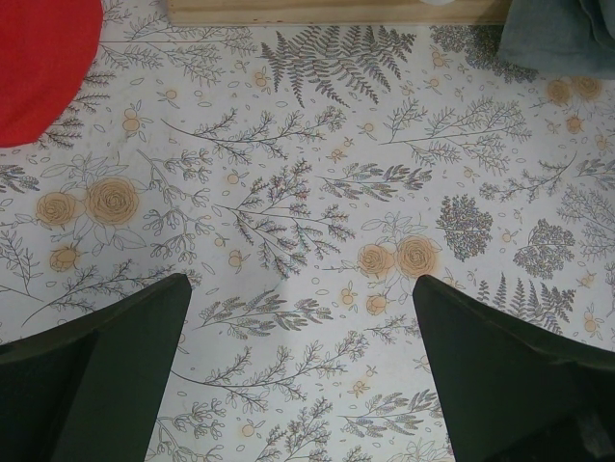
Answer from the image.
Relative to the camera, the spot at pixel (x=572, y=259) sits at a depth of 36.9 centimetres.
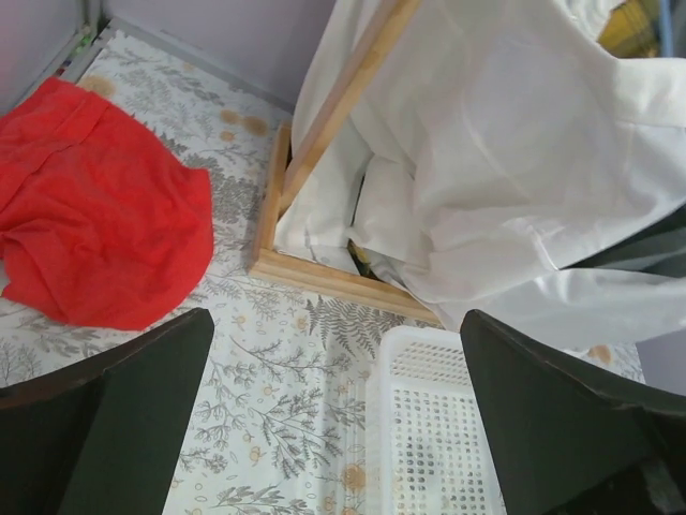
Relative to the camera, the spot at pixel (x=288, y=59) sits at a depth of 65.0 centimetres.
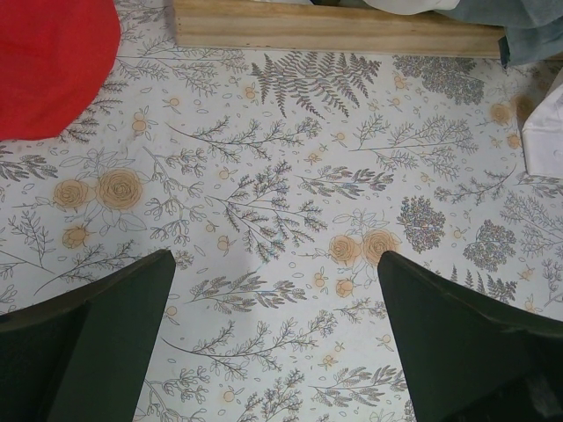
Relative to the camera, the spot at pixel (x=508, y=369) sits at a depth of 6.6 centimetres.
